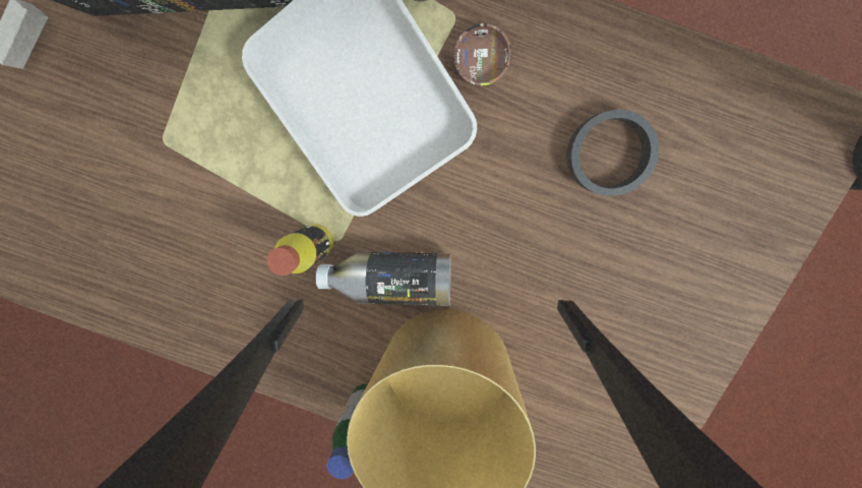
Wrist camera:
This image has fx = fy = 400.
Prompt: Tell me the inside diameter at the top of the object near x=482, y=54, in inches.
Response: 2.2 in

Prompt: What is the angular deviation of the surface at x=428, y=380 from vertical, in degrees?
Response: 90°

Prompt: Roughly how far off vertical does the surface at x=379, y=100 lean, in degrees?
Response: 90°

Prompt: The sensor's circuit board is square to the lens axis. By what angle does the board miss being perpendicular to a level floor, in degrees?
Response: 76°

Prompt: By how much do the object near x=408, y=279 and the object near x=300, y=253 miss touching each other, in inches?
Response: 0.2 in

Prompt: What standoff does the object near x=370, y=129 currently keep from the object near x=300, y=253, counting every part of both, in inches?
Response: 1.8 in

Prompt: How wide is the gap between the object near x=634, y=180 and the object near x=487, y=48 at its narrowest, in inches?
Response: 4.1 in

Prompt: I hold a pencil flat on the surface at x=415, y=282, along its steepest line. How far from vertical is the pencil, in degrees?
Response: 79°

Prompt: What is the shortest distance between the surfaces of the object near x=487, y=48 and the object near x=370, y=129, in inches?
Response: 0.5 in

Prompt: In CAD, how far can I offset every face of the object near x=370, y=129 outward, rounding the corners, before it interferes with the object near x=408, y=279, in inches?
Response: 1.8 in

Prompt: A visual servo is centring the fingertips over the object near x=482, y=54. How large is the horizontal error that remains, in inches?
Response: 6.7 in

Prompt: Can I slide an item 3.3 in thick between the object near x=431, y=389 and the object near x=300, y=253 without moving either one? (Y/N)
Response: Y

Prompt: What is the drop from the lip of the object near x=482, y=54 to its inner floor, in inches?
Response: 0.6 in

